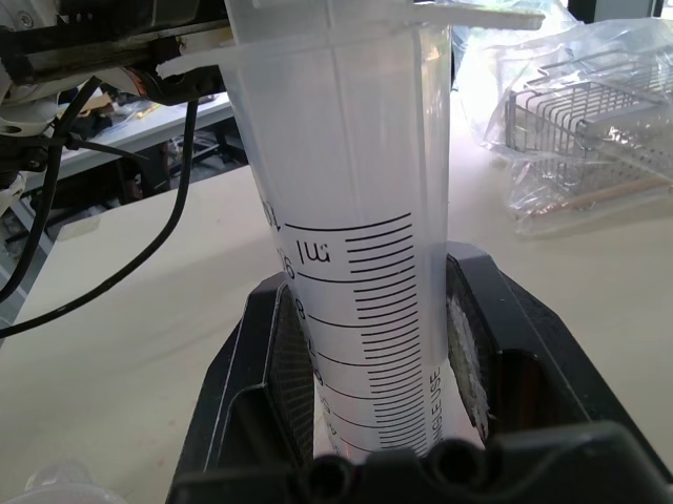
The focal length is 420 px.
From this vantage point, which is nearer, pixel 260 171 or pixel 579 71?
pixel 260 171

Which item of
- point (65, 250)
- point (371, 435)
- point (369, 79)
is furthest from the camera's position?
point (65, 250)

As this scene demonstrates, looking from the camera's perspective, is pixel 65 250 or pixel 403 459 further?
pixel 65 250

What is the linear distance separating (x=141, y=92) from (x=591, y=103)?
0.380m

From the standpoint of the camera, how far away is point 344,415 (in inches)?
3.70

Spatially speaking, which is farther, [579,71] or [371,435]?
[579,71]

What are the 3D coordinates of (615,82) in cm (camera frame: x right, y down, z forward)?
(25.0, -14.8, 36.1)

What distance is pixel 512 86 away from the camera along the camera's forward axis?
16.92 inches

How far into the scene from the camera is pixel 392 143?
0.063m

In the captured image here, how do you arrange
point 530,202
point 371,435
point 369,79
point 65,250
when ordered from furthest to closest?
point 65,250 → point 530,202 → point 371,435 → point 369,79

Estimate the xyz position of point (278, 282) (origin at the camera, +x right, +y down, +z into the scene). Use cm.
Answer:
(-1.1, 0.6, 8.4)

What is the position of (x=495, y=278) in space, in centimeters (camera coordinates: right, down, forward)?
(2.9, 0.5, 7.2)

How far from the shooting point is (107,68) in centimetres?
9.3

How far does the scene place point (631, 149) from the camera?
0.318 metres

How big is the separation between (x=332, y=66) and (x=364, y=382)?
6.0 centimetres

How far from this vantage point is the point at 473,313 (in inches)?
2.60

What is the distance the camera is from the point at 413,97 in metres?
0.062

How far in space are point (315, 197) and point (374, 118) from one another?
0.59 inches

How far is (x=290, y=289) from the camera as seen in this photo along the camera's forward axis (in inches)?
3.26

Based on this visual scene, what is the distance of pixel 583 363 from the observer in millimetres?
65

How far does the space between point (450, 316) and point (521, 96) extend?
1.331 feet

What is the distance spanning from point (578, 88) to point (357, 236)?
1.328 feet
